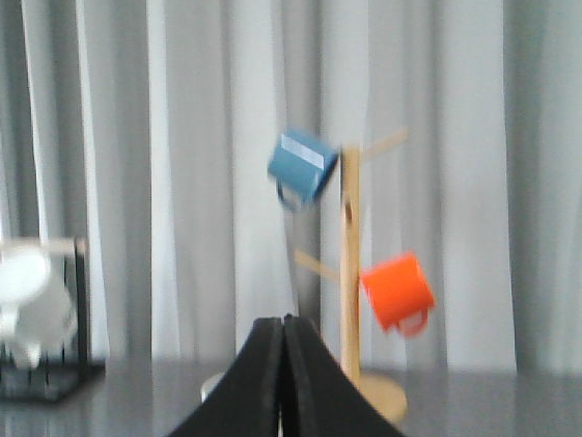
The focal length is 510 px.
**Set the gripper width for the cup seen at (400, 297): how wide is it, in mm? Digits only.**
69

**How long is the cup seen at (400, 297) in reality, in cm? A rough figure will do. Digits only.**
10

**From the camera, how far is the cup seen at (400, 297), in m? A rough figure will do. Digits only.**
0.58

